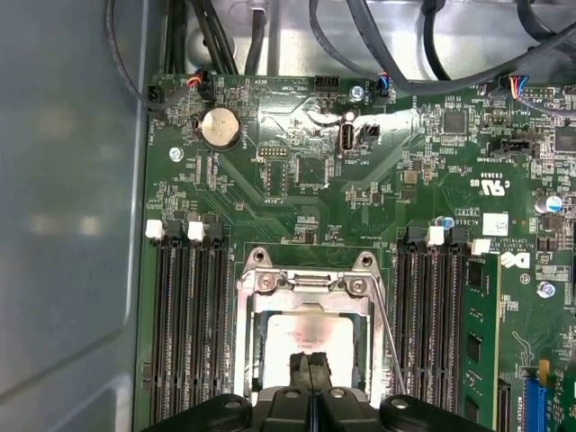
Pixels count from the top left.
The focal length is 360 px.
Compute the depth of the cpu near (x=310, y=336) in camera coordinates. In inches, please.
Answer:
around 7.0 in
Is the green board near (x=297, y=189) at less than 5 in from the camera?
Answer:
no
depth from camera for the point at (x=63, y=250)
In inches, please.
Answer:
around 5.1 in
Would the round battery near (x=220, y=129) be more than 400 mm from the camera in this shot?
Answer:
no
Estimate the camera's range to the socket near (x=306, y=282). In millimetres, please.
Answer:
around 180 mm
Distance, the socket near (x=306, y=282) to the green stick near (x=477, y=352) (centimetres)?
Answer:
around 8.5 cm
